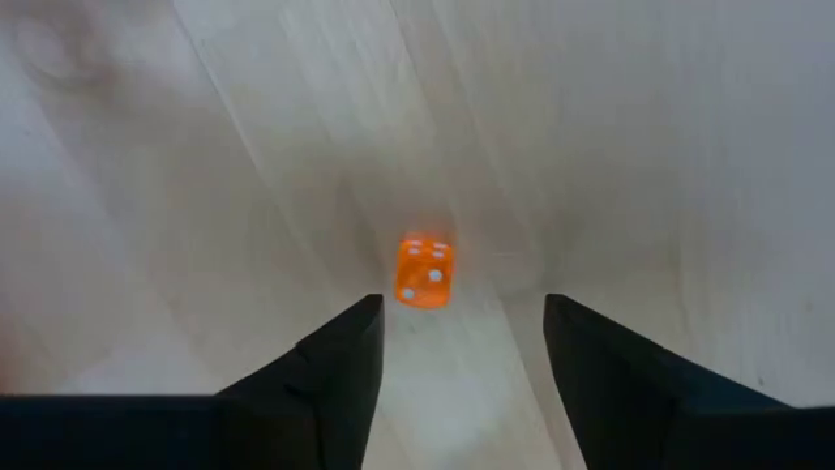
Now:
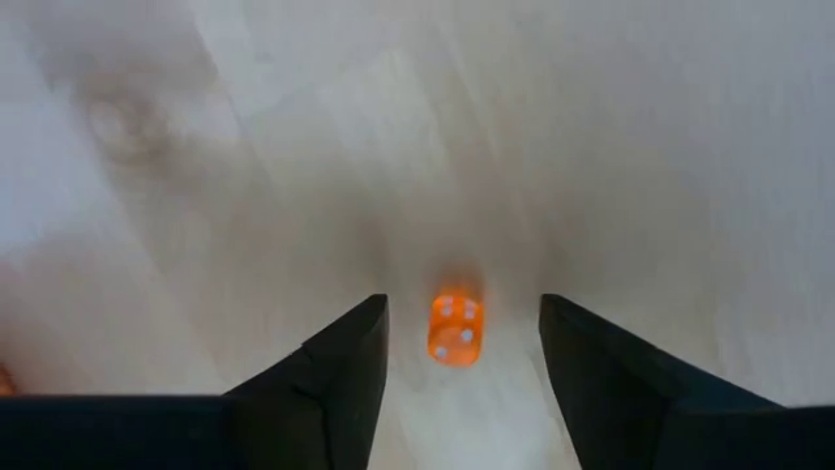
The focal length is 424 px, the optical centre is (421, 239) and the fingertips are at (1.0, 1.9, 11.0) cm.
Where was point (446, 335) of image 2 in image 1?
[414, 276]
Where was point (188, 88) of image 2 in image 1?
[132, 5]
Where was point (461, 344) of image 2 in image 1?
[429, 285]
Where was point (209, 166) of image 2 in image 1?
[157, 97]
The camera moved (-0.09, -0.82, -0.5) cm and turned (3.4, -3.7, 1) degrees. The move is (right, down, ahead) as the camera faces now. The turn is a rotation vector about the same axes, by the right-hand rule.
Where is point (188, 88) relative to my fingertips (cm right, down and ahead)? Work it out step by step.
Match in image 1: (132, 5)
Lens distortion: small
Corrected for the turn = (132, 5) rotated by (-3.4, 3.7, -1) degrees = (175, 50)
Parallax in y = 50 - 88 = -38 px
Pixels from centre = 50 - 239 = -189 px
Depth = (focal length × move down - pixels from centre × move ahead) / parallax = (424 × (-0.82) - (-189) × (-0.5)) / (-38) = (-347.68 - 94.5) / (-38) = -442.18 / (-38) = 11.6 cm
Right of the camera = (x - centre x) × depth / focal length = (188 - 421) × 11.6 / 424 = -6.4 cm
Down from the camera = (y - centre y) × depth / focal length = (88 - 239) × 11.6 / 424 = -4.1 cm
From the fingertips = (right, down, depth) - fingertips = (-6.4, -4.1, 11.6) - (1.0, 1.9, 11.0) = (-7.4, -6.0, 0.6) cm
Is that point where the fingertips would close? no
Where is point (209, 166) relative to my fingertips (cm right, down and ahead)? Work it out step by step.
Match in image 1: (157, 97)
Lens distortion: small
Corrected for the turn = (157, 97) rotated by (-3.4, 3.7, -1) degrees = (196, 133)
Parallax in y = 133 - 166 = -33 px
Pixels from centre = 133 - 239 = -106 px
Depth = (focal length × move down - pixels from centre × move ahead) / parallax = (424 × (-0.82) - (-106) × (-0.5)) / (-33) = (-347.68 - 53) / (-33) = -400.68 / (-33) = 12.1 cm
Right of the camera = (x - centre x) × depth / focal length = (209 - 421) × 12.1 / 424 = -6.0 cm
Down from the camera = (y - centre y) × depth / focal length = (166 - 239) × 12.1 / 424 = -2.1 cm
From the fingertips = (right, down, depth) - fingertips = (-6.0, -2.1, 12.1) - (1.0, 1.9, 11.0) = (-7.0, -4.0, 1.1) cm
Is that point where the fingertips would close? no
